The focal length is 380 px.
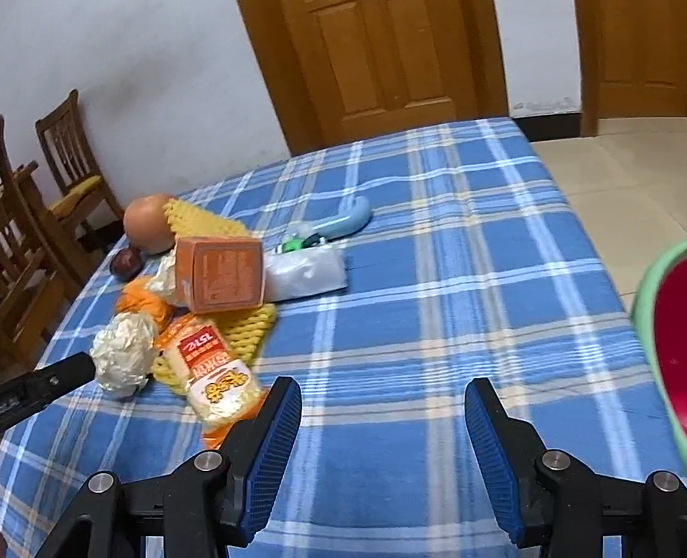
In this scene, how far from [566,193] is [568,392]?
1.25 metres

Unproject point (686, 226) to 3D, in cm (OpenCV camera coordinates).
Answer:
(108.5, -18.0, 85.6)

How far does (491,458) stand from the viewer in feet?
0.27

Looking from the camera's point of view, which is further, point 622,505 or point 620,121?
point 620,121

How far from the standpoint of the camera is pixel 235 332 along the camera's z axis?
242mm

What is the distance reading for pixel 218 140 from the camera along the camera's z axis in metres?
1.62

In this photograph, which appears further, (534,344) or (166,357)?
(166,357)

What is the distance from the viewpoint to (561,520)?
0.172 ft

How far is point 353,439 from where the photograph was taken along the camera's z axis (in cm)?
17.8

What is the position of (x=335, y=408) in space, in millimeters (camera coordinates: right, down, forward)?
(-5, 68, 194)

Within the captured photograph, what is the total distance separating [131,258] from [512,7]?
60.02 inches

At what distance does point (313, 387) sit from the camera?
0.21m

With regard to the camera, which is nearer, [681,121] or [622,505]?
[622,505]

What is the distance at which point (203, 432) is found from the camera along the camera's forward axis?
0.18 meters

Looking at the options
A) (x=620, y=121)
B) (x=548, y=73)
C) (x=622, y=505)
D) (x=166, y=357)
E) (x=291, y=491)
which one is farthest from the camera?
(x=620, y=121)

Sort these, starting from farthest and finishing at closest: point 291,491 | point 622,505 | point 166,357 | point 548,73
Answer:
point 548,73 > point 166,357 > point 291,491 > point 622,505

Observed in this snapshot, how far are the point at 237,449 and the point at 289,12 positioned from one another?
71.66 inches

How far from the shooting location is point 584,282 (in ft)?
0.65

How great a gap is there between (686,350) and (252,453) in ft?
1.28

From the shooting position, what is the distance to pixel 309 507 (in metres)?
0.16

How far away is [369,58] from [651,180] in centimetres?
129.7

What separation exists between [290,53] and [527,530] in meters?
1.82

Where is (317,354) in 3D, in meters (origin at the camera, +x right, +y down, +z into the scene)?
(-0.016, 0.045, 0.227)
